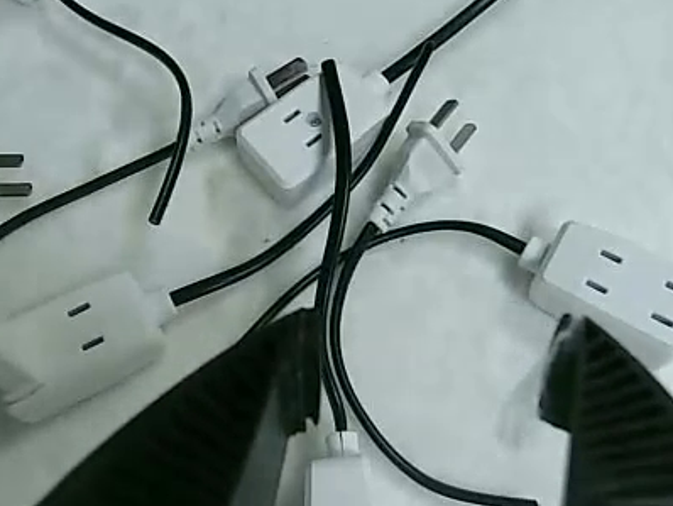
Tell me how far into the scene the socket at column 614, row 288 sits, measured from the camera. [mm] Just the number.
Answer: 234
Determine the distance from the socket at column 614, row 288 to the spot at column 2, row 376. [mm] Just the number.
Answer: 183
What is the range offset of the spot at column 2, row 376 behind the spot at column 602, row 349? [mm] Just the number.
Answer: 109
